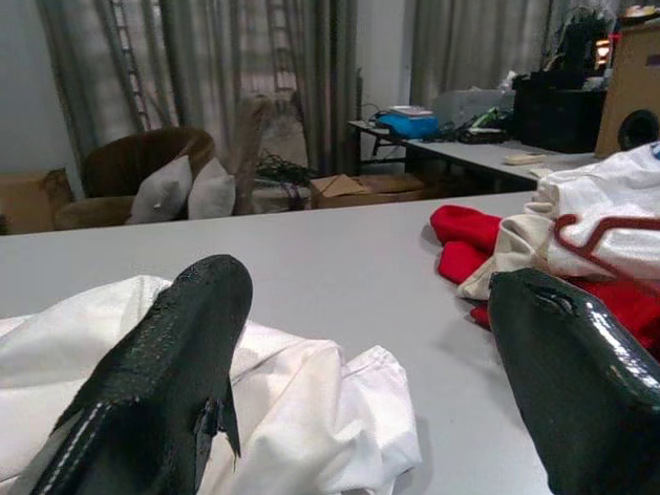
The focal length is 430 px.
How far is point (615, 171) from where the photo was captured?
1.331ft

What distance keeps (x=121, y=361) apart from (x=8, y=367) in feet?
0.680

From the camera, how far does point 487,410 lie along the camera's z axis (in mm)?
299

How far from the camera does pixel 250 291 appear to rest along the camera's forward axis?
107mm

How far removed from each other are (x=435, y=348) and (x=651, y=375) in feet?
1.052

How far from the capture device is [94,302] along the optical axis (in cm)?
23.0

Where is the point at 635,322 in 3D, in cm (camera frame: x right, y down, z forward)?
(19.9, 4.9, 27.3)

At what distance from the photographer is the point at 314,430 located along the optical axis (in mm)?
220

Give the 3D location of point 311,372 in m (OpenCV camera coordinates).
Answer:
(-0.011, 0.071, 0.241)

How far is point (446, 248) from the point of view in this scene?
20.98 inches

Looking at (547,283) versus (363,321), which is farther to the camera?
(363,321)

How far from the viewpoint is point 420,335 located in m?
0.389

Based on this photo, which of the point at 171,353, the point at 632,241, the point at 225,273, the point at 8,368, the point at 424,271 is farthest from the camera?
the point at 424,271

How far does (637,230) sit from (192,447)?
374 millimetres

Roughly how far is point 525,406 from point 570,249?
0.304 meters

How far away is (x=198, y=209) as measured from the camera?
1386mm

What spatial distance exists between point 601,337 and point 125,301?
225 mm

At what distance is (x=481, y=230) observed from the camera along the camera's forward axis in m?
0.536

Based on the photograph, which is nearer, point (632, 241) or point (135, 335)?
point (135, 335)

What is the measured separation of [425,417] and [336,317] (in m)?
0.149

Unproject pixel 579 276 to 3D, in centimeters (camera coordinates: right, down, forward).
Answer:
(20.1, 2.3, 33.9)

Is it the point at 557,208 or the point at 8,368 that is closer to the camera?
the point at 8,368

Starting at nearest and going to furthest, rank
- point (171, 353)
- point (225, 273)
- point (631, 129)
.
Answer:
point (171, 353) < point (225, 273) < point (631, 129)
